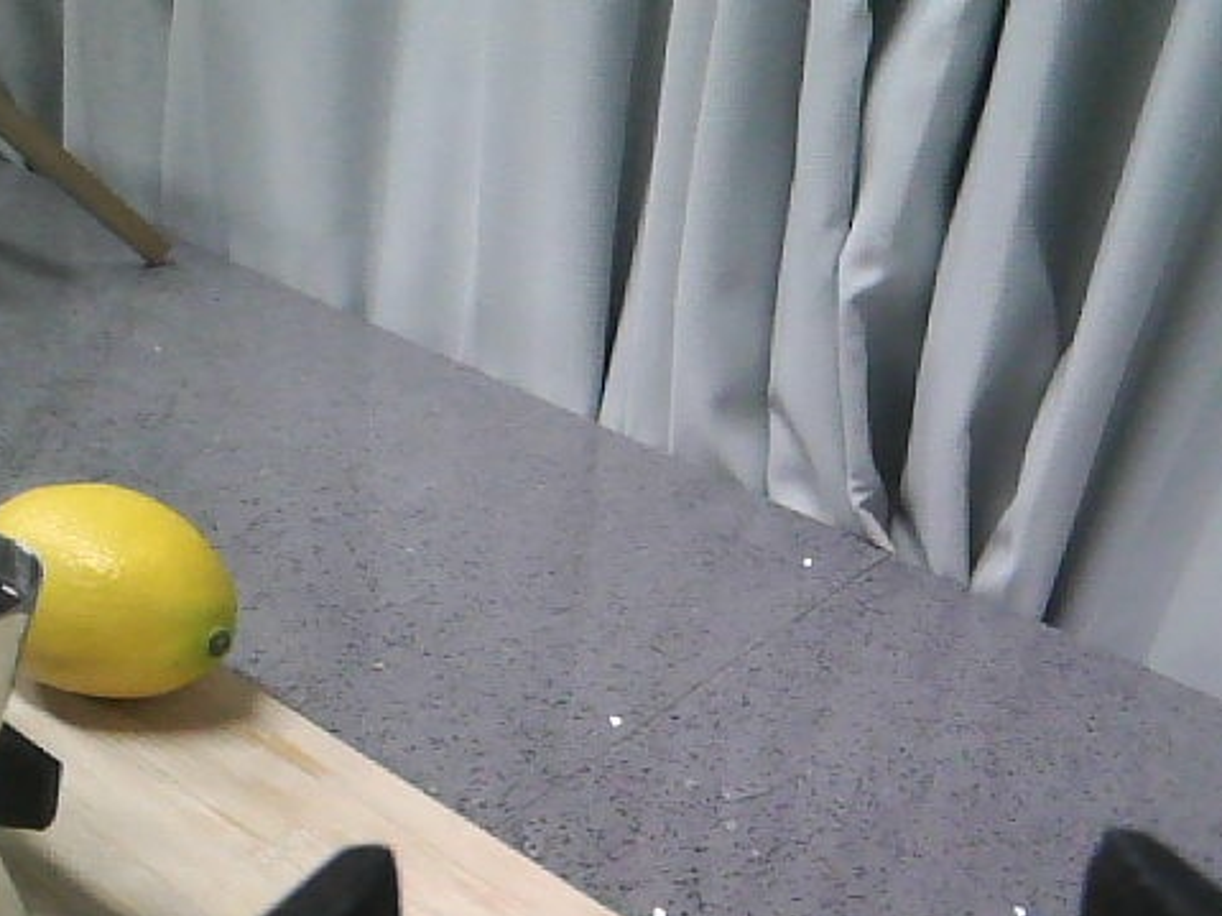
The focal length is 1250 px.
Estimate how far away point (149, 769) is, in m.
0.382
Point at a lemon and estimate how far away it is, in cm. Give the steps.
Location: (141, 605)
Edge pixels: (94, 482), (144, 696)
Apparent size = √((144 − 94)² + (696 − 482)²) = 220 px
Physical size ≈ 7.0 cm
Depth = focal length × physical size / apparent size = 1250 × 7.0 / 220 = 39.8 cm
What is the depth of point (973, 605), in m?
0.626
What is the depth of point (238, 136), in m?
0.809
